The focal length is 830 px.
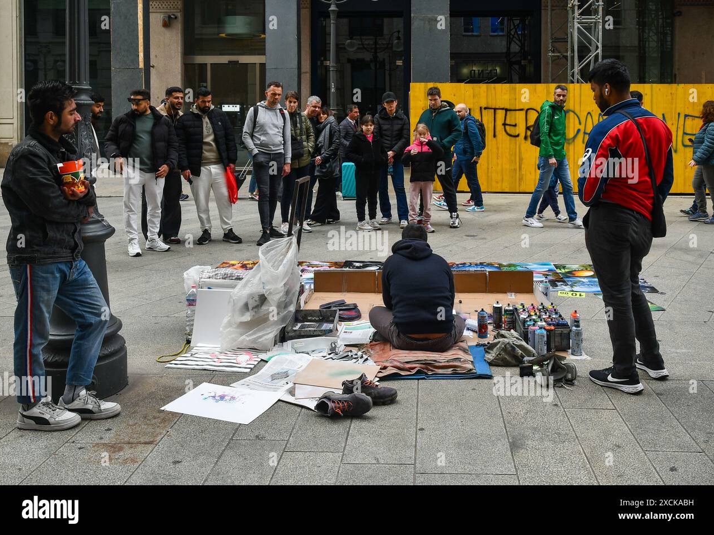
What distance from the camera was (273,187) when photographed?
11017mm

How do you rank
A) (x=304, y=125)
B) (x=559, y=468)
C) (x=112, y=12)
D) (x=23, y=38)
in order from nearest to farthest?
1. (x=559, y=468)
2. (x=304, y=125)
3. (x=112, y=12)
4. (x=23, y=38)

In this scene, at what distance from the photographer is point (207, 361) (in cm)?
595

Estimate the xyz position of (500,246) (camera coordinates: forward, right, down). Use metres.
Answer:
(10.79, 1.88, -0.27)

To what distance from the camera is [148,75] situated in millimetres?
22303

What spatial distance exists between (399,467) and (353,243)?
23.4 ft

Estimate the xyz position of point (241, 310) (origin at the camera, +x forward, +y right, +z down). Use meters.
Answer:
(6.31, -0.89, 0.33)

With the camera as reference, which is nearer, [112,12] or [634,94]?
[634,94]

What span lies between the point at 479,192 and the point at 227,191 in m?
5.26

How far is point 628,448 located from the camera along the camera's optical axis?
14.0ft

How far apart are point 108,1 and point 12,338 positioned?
19.1 metres

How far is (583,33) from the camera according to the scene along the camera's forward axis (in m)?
22.4

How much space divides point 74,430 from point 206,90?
22.4 feet

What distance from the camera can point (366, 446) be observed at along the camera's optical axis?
14.3 feet

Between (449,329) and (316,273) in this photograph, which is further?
(316,273)

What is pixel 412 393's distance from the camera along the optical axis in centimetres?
522

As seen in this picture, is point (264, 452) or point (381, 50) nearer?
point (264, 452)

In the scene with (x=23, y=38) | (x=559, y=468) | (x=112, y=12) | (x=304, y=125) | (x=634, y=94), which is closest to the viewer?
(x=559, y=468)

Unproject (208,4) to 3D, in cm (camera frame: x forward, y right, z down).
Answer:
(2347, -422, -747)

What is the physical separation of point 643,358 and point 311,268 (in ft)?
14.0

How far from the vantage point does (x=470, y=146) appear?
14170 millimetres

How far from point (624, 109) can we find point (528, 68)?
2037 centimetres
